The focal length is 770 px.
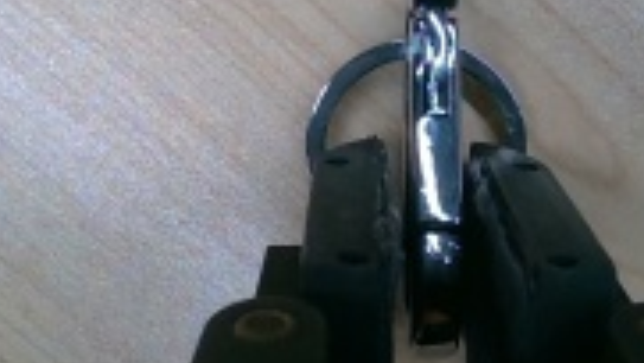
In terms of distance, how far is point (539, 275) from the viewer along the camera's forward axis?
2.80 inches

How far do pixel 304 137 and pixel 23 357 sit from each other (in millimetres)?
55

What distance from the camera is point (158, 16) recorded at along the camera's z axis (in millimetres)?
112

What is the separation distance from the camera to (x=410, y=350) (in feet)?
0.36

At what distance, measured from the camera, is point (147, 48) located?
113 millimetres

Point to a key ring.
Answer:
(428, 101)

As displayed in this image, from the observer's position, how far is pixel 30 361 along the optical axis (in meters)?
0.12

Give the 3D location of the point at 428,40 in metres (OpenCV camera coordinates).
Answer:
(0.014, -0.018, 0.097)

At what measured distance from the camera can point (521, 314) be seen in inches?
2.85

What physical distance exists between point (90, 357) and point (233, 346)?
0.06 meters

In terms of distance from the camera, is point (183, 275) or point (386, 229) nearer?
point (386, 229)

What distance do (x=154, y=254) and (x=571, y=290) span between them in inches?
2.60

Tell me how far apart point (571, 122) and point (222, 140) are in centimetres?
5.0

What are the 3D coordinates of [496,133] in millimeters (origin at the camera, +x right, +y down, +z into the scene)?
(25, -7, 107)

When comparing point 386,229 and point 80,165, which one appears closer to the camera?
point 386,229

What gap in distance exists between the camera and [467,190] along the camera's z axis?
0.299 ft

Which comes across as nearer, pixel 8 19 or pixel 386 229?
pixel 386 229

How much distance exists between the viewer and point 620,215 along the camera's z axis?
10.7 cm
